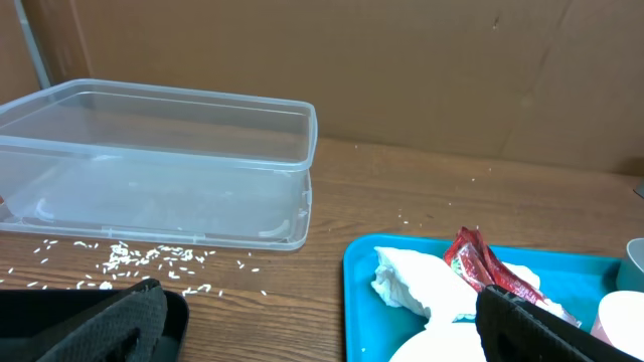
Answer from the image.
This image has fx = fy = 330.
> How far across, left or right, is the black tray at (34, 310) from the jaws? Use a full sentence.
The side offset from the fingertips to the black tray works out to 21.0 centimeters to the left.
> How far is the black tray from me, looking through this camera? Use a full sentence.
The range from the camera to the black tray is 23.6 centimeters.
> Teleop check: in the wrist view, should I jog up or down to line up with the black tray, and how far? Use a full sentence.
The TCP, moving up or down in the tool frame to center on the black tray, needs to go 11.5 centimeters down.
